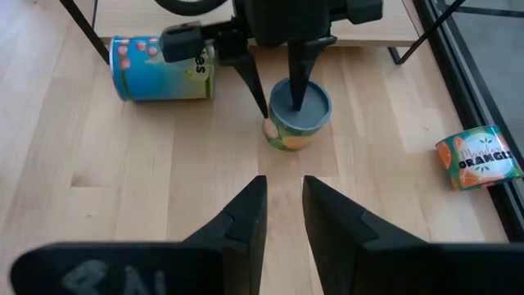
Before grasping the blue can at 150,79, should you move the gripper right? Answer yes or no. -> No.
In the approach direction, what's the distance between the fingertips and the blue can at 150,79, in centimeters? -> 17 cm.
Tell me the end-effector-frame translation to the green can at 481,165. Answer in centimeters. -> Right by 22 cm, down by 6 cm and forward by 16 cm.
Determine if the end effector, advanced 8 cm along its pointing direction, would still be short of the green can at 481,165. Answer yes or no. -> Yes.
